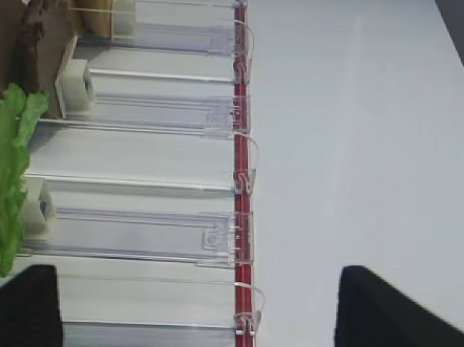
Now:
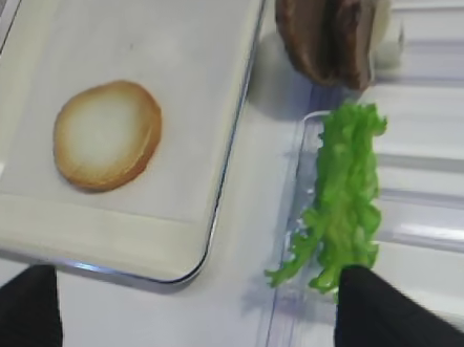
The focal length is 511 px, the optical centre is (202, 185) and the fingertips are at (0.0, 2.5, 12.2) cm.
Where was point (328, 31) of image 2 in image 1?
[18, 60]
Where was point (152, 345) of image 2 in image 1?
out of view
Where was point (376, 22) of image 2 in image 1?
[63, 59]
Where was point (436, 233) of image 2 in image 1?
[100, 244]
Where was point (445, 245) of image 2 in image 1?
[106, 254]
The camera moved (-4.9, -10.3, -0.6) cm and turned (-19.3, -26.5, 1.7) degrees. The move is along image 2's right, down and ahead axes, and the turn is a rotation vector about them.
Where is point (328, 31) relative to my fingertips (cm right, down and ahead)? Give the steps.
Match in image 1: (18, 60)
Lens distortion: small
Corrected for the turn = (18, 60) rotated by (19.3, 26.5, -1.7) degrees = (249, -132)
Disparity in y = -132 - 31 = -163 px
Pixels from centre = -132 - 185 = -317 px
Depth = (focal length · move down - pixels from centre · move ahead) / disparity = (511 · (-10.3) - (-317) · (-0.6)) / (-163) = (-5263.3 - 190.2) / (-163) = -5453.5 / (-163) = 33.5 cm
Right of the camera = (x - centre x) · depth / focal length = (328 - 202) · 33.5 / 511 = 8.3 cm
Down from the camera = (y - centre y) · depth / focal length = (31 - 185) · 33.5 / 511 = -10.1 cm
Offset = (right, down, depth) - fingertips = (8.3, -10.1, 33.5) - (0.0, 2.5, 12.2) = (8.3, -12.6, 21.3) cm
Is that point where the fingertips would close? no
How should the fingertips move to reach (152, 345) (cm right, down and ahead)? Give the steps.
Match in image 1: out of view, so can't triangulate
Depth by eye ≈ 36.0 cm
Right of the camera = (x - centre x) · depth / focal length = (152 - 202) · 36.0 / 511 = -3.5 cm
Down from the camera = (y - centre y) · depth / focal length = (345 - 185) · 36.0 / 511 = 11.3 cm
Offset = (right, down, depth) - fingertips = (-3.5, 11.3, 36.0) - (0.0, 2.5, 12.2) = (-3.5, 8.8, 23.8) cm
Is that point where the fingertips would close? no
